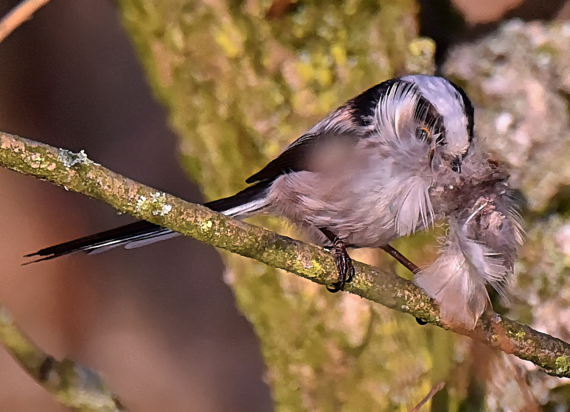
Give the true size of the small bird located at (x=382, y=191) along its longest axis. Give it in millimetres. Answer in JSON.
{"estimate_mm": 136}
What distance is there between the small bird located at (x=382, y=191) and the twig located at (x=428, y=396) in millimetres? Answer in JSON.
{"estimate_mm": 61}
